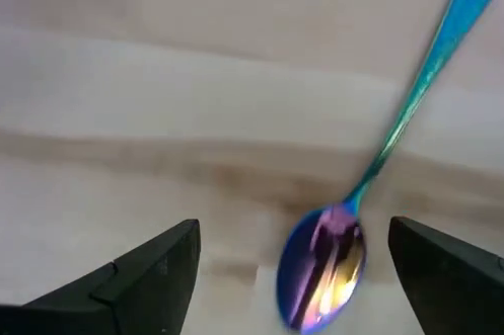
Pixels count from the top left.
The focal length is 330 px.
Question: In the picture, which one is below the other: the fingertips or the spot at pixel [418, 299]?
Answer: The spot at pixel [418, 299]

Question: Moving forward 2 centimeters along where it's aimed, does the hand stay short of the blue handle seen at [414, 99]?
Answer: Yes

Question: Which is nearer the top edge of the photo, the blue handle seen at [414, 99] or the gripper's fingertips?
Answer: The blue handle seen at [414, 99]

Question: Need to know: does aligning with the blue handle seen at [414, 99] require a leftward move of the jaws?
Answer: No

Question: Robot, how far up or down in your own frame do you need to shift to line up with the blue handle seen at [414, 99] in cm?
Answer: 3.8 centimeters up

